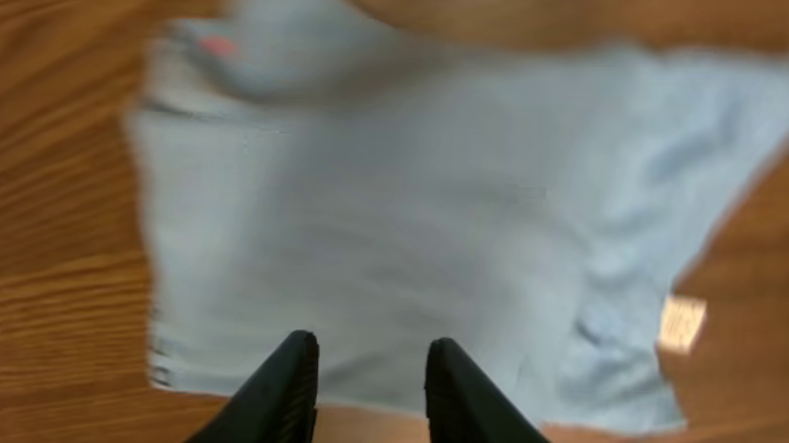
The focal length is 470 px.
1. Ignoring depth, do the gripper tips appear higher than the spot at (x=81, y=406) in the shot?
Yes
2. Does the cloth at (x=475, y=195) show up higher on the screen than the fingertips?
Yes
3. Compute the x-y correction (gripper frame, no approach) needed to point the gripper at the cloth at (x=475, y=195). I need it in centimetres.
4.8 cm to the right, 2.9 cm down
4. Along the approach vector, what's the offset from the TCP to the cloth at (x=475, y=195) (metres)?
Roughly 0.129 m
